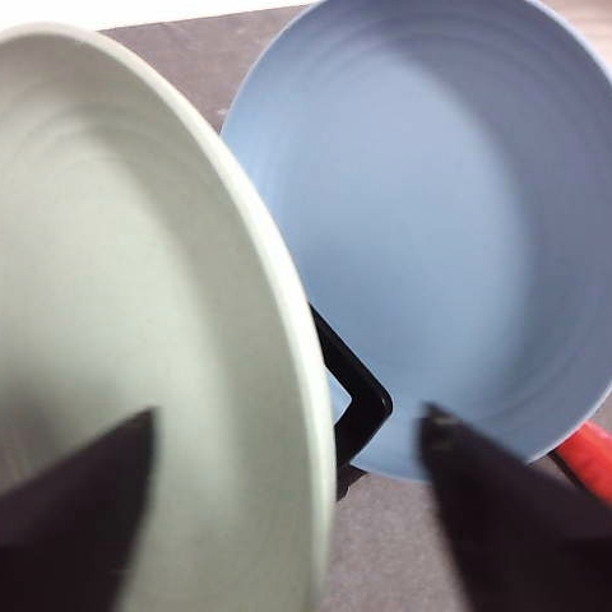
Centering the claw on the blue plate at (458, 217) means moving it 7.0 centimetres to the right and 2.3 centimetres up.
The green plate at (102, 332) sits 8.4 centimetres from the gripper's fingertips.
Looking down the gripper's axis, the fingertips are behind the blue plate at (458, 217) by 12.2 centimetres.
